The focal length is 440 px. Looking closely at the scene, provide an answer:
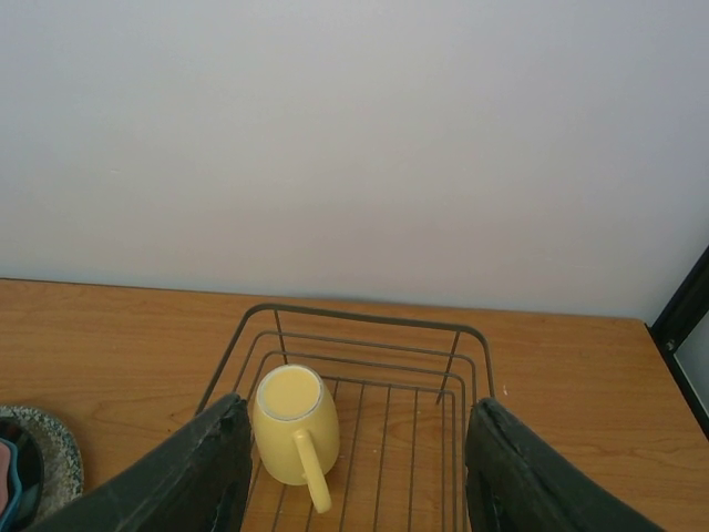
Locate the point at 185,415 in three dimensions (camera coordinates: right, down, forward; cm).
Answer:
(-19.1, 17.1, 48.9)

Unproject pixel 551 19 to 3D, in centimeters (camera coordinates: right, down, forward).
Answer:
(17.3, -21.5, 37.7)

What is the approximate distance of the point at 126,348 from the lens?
22.14 inches

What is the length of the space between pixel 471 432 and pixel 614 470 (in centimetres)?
46.2

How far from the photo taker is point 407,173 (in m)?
0.492

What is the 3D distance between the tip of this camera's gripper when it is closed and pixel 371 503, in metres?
0.381

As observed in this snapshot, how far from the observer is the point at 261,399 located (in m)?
0.366

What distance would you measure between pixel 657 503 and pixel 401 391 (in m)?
0.271

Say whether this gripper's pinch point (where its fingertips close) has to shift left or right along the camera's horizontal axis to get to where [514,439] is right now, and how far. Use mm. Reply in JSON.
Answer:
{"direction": "right", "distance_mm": 25}

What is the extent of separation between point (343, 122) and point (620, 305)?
451 millimetres

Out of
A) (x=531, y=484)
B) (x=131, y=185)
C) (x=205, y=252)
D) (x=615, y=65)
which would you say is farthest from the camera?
(x=205, y=252)

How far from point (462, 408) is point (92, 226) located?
541 millimetres

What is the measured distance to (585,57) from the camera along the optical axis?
39.4 cm

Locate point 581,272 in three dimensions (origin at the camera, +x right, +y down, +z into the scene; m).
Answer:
(0.295, 0.011, 0.561)

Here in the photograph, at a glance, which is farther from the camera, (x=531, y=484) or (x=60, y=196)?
(x=60, y=196)

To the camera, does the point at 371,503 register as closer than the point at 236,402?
No

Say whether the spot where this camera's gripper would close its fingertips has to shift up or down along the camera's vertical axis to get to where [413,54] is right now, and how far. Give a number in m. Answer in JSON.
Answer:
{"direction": "up", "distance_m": 0.230}

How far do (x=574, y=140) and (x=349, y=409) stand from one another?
0.380 meters

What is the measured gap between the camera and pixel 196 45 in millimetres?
423

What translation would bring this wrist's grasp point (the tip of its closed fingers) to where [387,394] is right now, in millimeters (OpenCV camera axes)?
(38, 121, 416)

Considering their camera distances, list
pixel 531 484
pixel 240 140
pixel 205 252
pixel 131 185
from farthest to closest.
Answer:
pixel 205 252 → pixel 131 185 → pixel 240 140 → pixel 531 484

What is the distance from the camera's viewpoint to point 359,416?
490 mm

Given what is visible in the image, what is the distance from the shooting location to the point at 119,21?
41.5 cm

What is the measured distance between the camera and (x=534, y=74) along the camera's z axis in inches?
16.11

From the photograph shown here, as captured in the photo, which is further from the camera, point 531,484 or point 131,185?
point 131,185

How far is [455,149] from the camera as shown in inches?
18.40

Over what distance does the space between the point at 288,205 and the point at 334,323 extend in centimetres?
17.3
